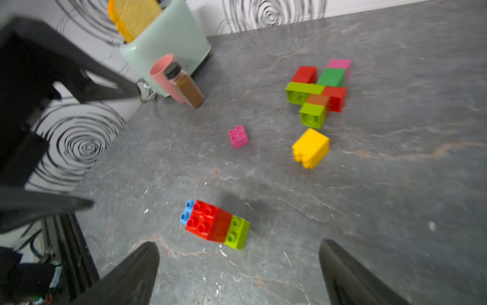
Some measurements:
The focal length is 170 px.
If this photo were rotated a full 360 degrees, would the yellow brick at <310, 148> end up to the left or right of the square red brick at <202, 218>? Right.
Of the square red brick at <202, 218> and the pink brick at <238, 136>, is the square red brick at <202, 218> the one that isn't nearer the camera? No.
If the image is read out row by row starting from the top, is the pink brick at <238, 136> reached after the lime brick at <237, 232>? No.
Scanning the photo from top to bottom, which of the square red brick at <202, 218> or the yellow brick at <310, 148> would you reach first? The yellow brick.
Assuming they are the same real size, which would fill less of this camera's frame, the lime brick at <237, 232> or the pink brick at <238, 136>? The pink brick.
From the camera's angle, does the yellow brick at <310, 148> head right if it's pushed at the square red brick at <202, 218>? No.
